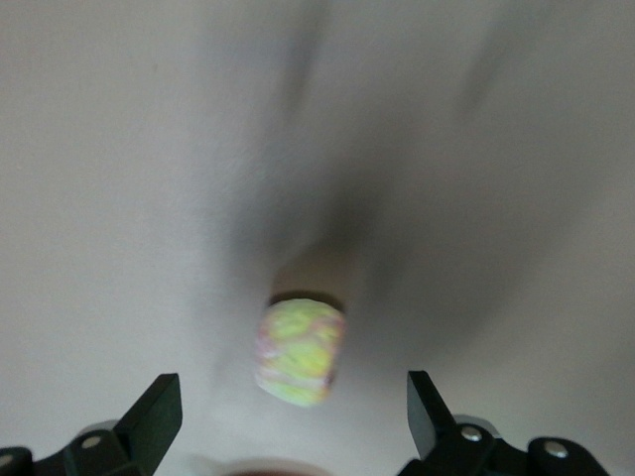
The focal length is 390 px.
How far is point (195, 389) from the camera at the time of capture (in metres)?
0.358

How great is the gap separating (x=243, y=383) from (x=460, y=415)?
0.203 meters

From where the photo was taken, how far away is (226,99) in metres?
0.203

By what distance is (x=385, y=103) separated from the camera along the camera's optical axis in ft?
0.661

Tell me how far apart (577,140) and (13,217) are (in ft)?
1.143

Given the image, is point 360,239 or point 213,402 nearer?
point 360,239

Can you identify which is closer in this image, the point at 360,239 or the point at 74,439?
the point at 74,439

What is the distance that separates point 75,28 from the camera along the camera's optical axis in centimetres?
18.4

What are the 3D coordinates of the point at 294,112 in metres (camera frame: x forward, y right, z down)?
(0.206, -0.014, -0.068)

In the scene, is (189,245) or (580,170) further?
(189,245)

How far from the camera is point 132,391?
362 millimetres

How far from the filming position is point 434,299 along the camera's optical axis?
0.919 ft

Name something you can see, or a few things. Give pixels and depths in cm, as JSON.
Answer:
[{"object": "fruit", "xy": [300, 351], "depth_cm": 25.9}]

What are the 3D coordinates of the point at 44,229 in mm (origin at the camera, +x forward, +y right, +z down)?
(255, -185, -7)

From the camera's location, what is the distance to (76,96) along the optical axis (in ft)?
0.668

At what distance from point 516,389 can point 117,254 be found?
1.142 ft

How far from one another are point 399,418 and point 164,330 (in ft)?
0.782

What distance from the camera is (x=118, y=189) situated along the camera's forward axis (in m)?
0.237
